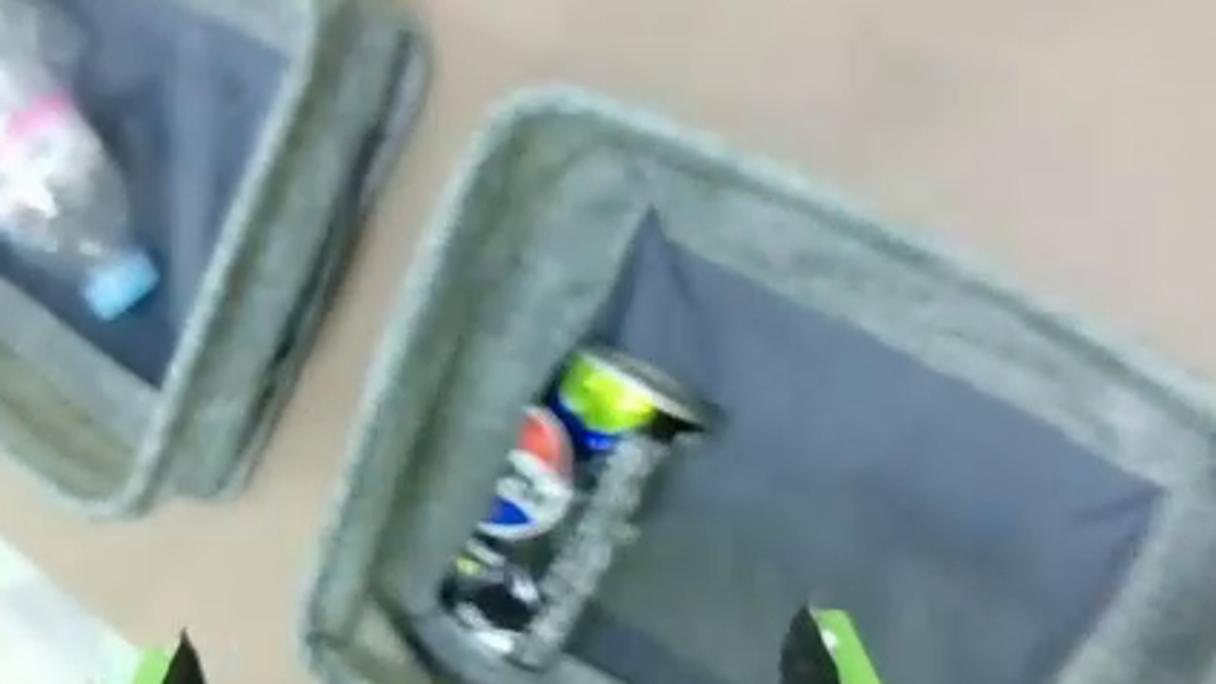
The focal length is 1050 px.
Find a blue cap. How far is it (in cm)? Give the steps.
Pixel: (121, 284)
Endpoints: (88, 305), (150, 264)
Size in pixels = sqrt((150 - 88)^2 + (305 - 264)^2) = 74 px
Physical size ≈ 3.2 cm
Depth = focal length * physical size / size in pixels = 1050 * 3.2 / 74 = 45.4 cm
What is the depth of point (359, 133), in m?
0.38
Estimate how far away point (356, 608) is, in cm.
36.9
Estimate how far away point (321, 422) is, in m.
0.43
